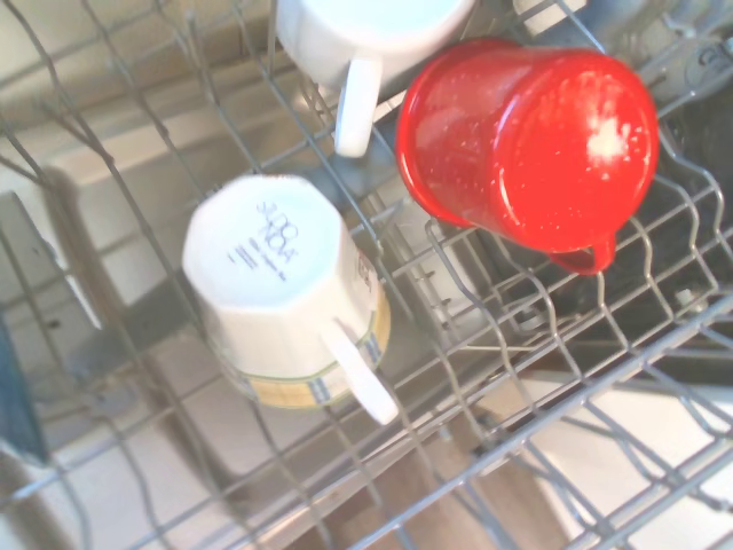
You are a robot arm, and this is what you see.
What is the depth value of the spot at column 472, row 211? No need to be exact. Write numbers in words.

Twenty-nine centimetres

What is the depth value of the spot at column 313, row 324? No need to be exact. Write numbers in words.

Twenty-five centimetres

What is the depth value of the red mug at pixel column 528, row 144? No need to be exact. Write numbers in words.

Twenty-six centimetres

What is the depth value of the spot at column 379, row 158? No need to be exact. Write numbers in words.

Thirty-seven centimetres

